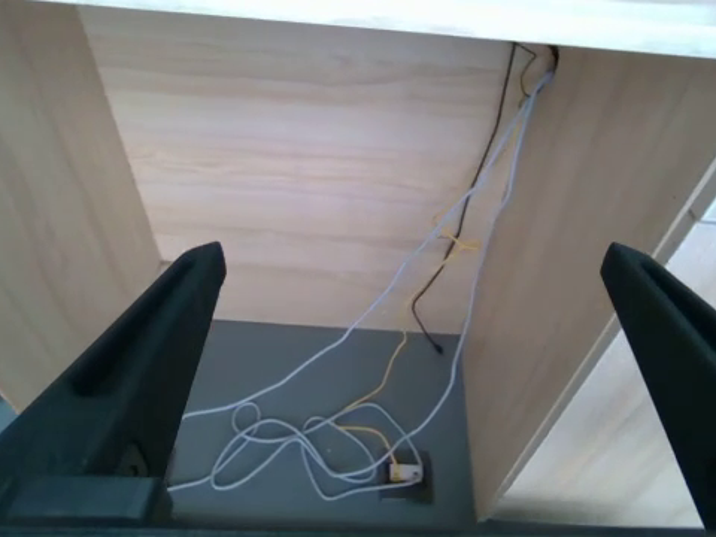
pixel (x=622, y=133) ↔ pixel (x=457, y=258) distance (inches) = 22.8
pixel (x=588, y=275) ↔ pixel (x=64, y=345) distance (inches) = 31.7
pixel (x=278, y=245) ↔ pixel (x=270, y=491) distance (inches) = 20.5
